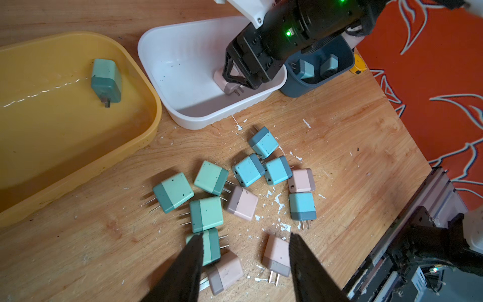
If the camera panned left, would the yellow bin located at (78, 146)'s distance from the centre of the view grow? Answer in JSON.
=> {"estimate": "no"}
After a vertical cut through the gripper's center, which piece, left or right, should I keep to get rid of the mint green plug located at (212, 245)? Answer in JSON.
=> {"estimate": "right"}
